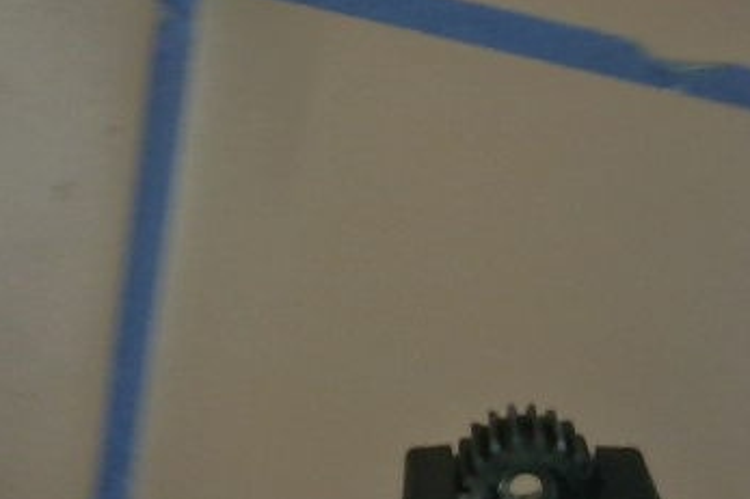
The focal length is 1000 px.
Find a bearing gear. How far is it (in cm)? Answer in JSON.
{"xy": [524, 463], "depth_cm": 14.8}
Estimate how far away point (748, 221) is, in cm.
24.3
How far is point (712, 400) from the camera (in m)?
0.256
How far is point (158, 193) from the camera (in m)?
0.248
